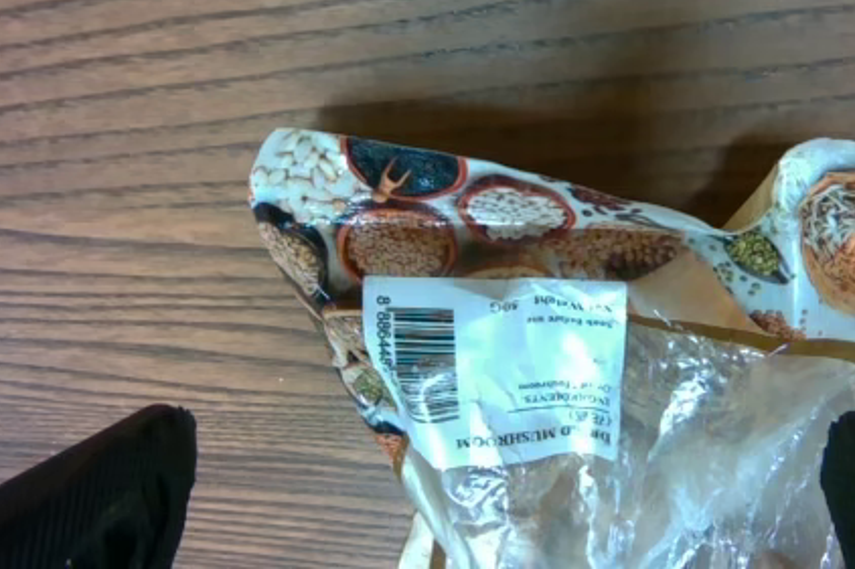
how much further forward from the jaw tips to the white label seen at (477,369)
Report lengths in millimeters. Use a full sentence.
Measured along the approach axis, the fingertips are short of the white label seen at (477,369) by 26 millimeters.

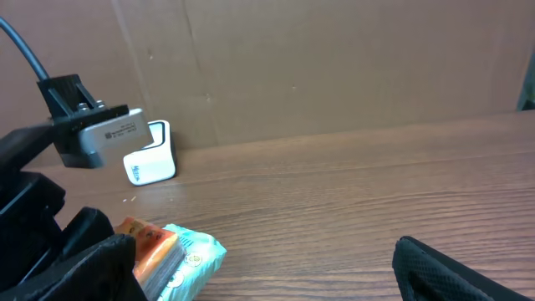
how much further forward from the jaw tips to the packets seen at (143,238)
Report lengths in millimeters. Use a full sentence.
Measured along the approach axis, the fingertips are short of the packets seen at (143,238) by 73 millimeters.

